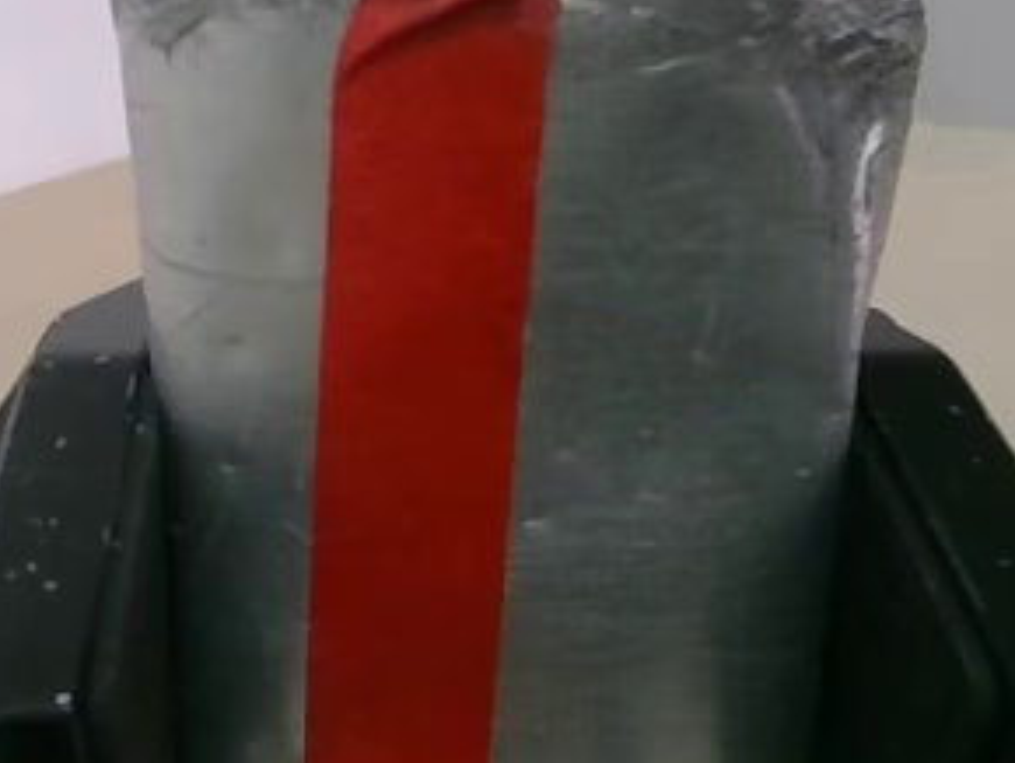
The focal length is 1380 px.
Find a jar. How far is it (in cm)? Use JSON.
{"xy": [509, 449], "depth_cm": 6.5}
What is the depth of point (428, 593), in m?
0.067
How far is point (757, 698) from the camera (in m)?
0.072
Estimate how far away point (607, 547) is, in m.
0.066
